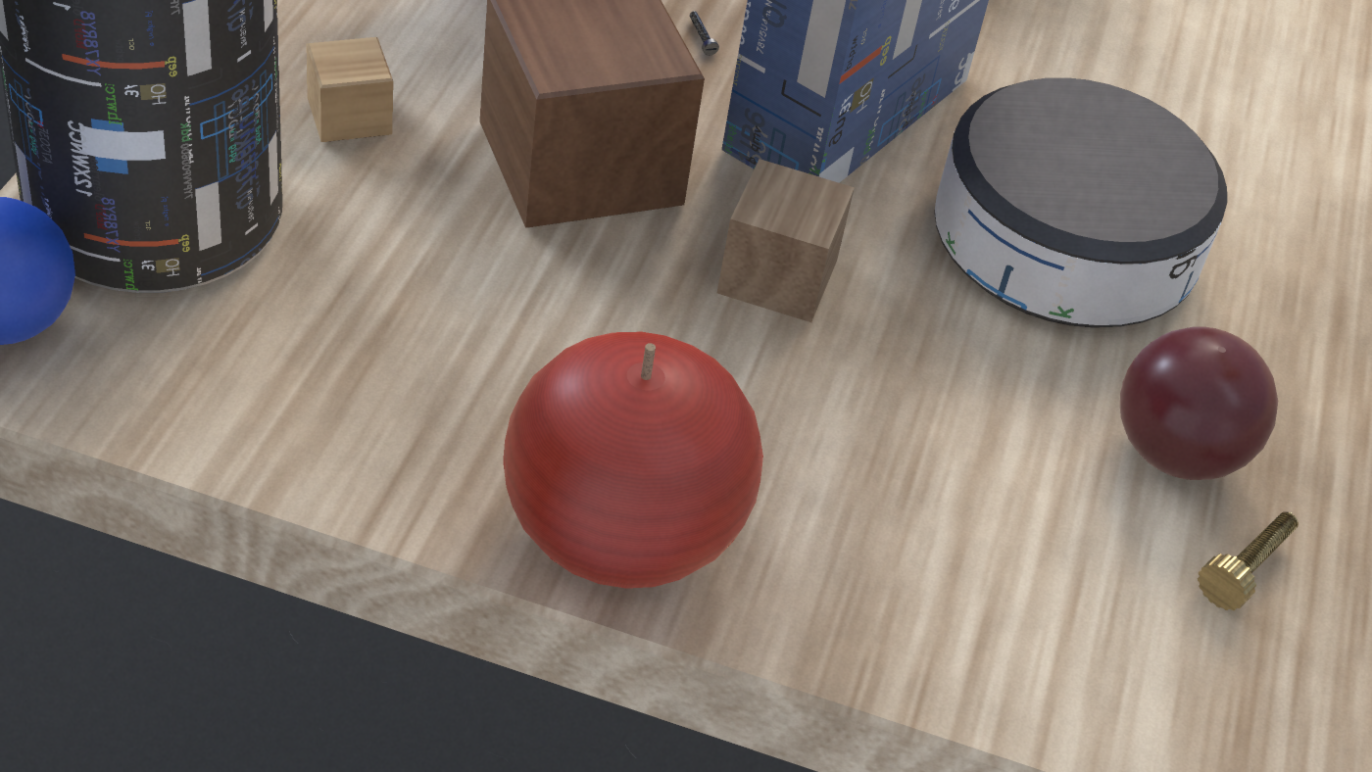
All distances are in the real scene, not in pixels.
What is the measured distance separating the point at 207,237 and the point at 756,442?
0.171 meters

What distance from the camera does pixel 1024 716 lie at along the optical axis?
51.2cm

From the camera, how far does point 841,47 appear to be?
0.597 m

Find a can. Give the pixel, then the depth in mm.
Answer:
[1079, 202], 601 mm

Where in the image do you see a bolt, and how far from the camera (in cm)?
[708, 43], 68.3 cm

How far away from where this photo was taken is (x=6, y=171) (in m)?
1.723

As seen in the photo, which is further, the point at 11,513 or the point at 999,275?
the point at 11,513

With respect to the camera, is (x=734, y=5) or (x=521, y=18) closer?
(x=521, y=18)

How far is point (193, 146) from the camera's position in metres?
0.541

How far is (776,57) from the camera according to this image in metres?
0.615

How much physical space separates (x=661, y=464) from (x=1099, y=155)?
207 mm

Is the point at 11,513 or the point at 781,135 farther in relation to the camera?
the point at 11,513

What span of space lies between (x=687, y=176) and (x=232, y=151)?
142 millimetres

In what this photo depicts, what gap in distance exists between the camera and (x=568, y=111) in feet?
1.925

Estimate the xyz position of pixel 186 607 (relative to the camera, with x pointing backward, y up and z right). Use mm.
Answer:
(-1435, -157, -352)

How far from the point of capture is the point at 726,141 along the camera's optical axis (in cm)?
64.8

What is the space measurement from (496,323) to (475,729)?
2.794 ft

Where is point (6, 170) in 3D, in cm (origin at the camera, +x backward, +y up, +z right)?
(-172.4, 18.2, -57.6)

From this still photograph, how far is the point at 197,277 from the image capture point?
1.883 feet
